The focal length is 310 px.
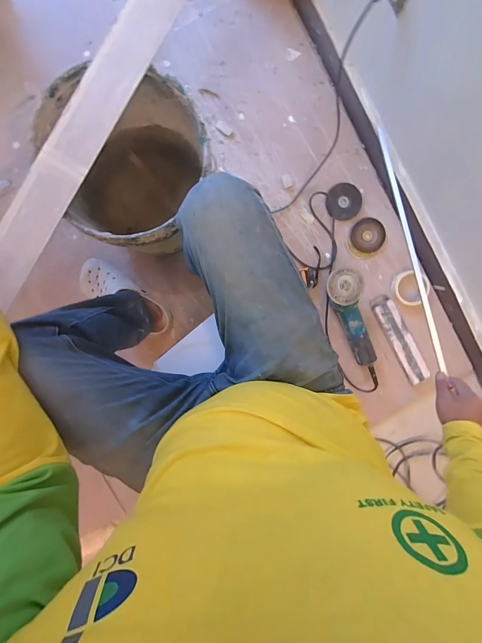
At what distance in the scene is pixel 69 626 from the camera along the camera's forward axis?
179 millimetres

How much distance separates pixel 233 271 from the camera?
15.51 inches

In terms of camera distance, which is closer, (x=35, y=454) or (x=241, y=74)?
(x=35, y=454)

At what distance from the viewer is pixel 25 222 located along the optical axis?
0.51 m

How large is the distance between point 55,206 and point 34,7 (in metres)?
0.69

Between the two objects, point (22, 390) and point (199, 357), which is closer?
point (22, 390)

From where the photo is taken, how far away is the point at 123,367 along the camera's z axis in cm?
46.4

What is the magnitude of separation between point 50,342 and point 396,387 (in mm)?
875

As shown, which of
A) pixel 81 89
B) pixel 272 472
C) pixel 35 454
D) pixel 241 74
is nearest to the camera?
pixel 272 472

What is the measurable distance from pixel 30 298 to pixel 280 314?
2.627 ft

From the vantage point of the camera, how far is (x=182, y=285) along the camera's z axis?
34.22 inches

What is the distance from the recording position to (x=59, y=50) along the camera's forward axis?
0.79 meters

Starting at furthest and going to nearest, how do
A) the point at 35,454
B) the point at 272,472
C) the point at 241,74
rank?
the point at 241,74 > the point at 35,454 > the point at 272,472

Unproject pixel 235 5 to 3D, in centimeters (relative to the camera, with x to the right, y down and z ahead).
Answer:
(-1.4, -86.5, 83.6)

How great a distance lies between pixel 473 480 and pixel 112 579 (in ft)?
1.63

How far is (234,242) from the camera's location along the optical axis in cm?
38.3

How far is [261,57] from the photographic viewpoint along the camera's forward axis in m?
0.84

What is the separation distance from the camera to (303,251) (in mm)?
869

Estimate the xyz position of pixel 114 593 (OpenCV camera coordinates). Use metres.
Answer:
(-0.078, 0.168, 0.189)

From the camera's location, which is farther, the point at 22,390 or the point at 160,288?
the point at 160,288

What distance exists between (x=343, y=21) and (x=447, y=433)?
0.93m

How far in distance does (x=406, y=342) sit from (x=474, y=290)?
0.25 m

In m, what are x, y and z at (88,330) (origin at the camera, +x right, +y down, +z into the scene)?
(-0.251, 0.014, 0.501)
